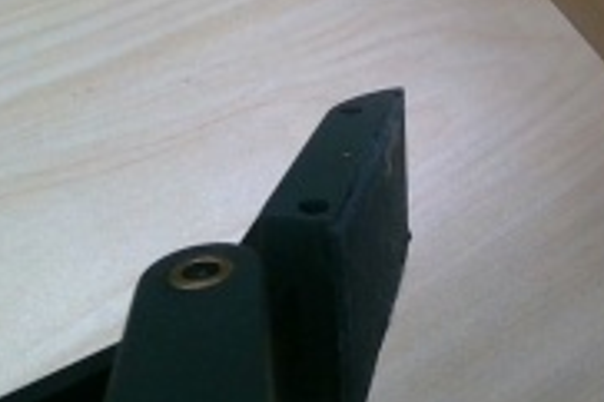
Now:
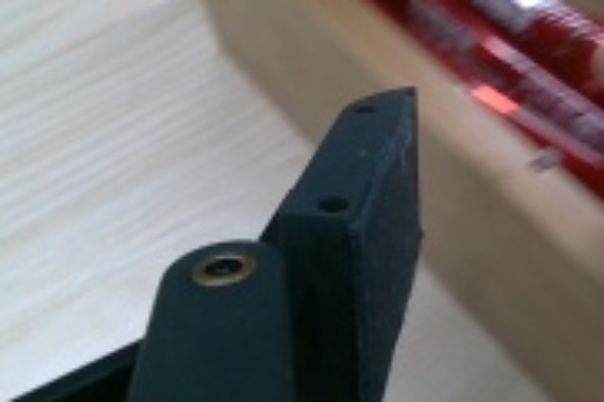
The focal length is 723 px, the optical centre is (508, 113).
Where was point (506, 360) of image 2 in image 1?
out of view
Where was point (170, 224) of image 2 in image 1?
[371, 40]
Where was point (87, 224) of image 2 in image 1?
[274, 28]
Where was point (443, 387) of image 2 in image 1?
out of view
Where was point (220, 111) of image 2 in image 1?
out of view
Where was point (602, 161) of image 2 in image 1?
out of view
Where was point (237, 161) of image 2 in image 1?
out of view
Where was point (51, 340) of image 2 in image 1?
[234, 150]
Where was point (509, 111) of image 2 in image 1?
out of view
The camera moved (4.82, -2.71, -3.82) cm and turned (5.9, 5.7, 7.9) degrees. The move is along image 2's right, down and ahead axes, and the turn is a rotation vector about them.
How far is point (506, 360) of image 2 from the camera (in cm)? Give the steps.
In image 1: out of view, so can't triangulate
Estimated depth: about 19.8 cm
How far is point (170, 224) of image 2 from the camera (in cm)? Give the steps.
In image 1: (371, 40)
Lens distortion: small
Without the rotation = (371, 40) rotated by (-5.9, -5.7, -7.9) degrees = (292, 139)
Parallax in x = 292 - 170 = 122 px
Pixels from centre = 292 - 508 = -216 px
Depth = (focal length * move right - pixels from centre * move ahead) / parallax = (723 * 4.82 - (-216) * (-3.82)) / 122 = (3484.86 - 825.12) / 122 = 2659.74 / 122 = 21.8 cm
